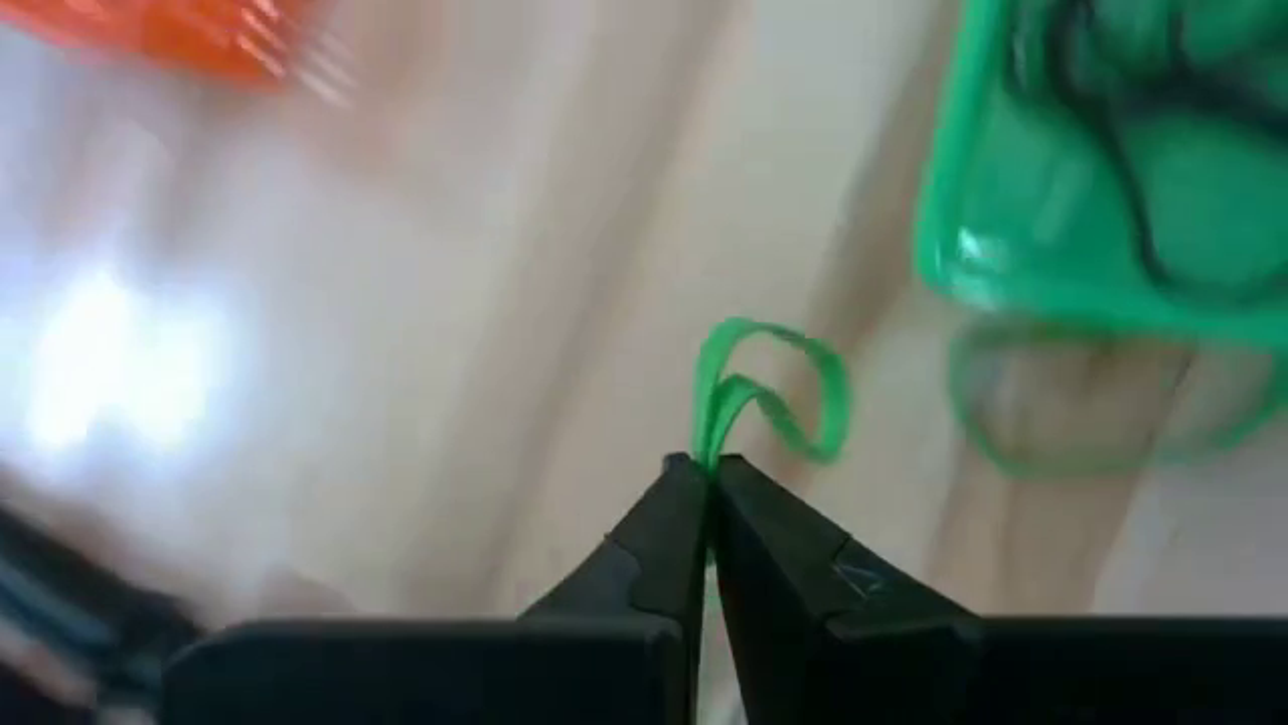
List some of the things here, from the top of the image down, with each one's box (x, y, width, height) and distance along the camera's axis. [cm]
1. green plastic basket: [916, 0, 372, 350], 15.1 cm
2. black cable: [1008, 0, 280, 306], 14.0 cm
3. black plastic object: [0, 512, 199, 195], 20.6 cm

